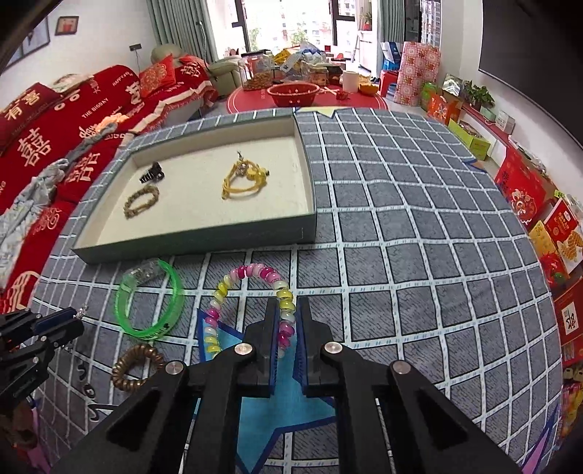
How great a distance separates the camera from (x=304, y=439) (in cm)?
10.6

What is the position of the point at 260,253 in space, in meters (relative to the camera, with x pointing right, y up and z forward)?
(-0.021, -0.004, 0.192)

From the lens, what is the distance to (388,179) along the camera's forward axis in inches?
9.28

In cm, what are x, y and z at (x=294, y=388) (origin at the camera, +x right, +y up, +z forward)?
(0.6, -9.3, 12.8)

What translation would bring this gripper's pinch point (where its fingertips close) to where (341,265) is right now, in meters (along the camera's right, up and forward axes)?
(0.045, 0.024, 0.048)

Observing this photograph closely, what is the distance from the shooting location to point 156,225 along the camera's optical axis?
224 millimetres

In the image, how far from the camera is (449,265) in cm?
16.5

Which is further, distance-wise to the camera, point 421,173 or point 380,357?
point 421,173

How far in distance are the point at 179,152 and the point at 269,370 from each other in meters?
0.356

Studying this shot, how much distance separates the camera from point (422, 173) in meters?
0.242

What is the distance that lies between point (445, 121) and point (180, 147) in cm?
215.4

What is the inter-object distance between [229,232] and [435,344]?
7.30 inches

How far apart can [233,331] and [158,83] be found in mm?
2235

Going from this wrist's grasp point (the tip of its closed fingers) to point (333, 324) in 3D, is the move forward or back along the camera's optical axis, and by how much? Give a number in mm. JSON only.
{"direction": "forward", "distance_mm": 22}

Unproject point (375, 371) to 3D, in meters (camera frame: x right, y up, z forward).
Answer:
(0.031, -0.042, 0.065)

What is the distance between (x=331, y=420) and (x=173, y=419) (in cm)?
11.2

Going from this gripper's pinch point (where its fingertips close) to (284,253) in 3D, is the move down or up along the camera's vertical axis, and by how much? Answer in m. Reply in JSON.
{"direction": "up", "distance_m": 0.033}

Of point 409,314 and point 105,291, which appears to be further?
point 105,291

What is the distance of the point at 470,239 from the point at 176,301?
0.952 feet

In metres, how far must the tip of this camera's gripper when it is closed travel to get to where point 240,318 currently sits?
0.049

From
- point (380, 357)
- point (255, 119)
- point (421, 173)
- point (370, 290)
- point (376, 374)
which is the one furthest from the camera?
point (255, 119)

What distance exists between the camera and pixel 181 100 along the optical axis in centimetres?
128.5

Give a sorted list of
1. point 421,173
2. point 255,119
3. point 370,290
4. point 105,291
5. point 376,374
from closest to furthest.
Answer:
point 376,374 < point 370,290 < point 105,291 < point 421,173 < point 255,119

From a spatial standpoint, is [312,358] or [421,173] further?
[421,173]

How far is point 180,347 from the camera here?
0.149 metres

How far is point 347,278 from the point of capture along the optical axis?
0.559 ft

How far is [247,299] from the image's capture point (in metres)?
0.169
